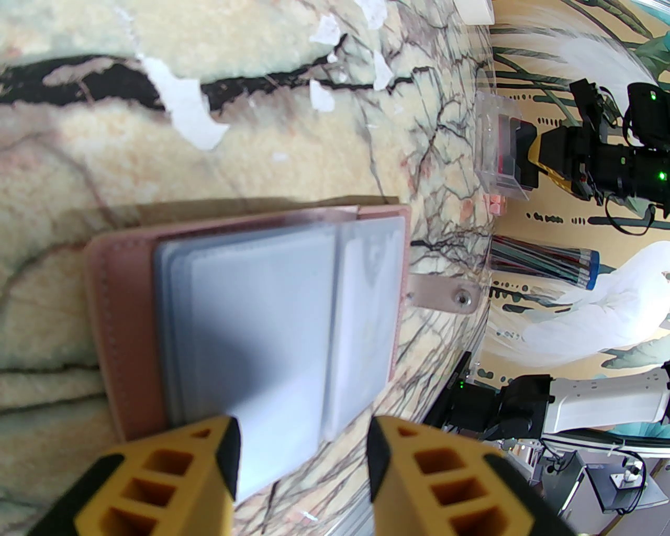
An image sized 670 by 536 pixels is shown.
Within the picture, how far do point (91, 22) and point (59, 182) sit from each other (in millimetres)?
37

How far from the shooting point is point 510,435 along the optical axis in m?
0.326

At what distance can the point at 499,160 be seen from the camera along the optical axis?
33.6 cm

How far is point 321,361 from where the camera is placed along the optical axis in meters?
0.123

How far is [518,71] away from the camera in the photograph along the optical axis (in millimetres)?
506

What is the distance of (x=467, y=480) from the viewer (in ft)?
0.179

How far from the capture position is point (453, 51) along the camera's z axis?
0.254 metres

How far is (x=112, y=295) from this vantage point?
2.52 inches

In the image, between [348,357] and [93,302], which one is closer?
[93,302]

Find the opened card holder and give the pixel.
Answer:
[115,325]

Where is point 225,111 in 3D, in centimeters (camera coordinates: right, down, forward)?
(-2.1, -3.9, 8.6)

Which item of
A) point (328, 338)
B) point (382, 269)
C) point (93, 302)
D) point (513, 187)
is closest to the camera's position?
point (93, 302)

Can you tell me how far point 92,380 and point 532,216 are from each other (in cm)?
71.2

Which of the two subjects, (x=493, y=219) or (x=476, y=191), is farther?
(x=493, y=219)

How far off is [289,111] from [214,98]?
30mm

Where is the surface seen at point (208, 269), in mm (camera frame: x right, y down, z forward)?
(-22, 3, 78)

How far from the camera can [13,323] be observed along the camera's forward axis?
5.0 cm

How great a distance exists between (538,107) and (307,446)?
69.3 cm
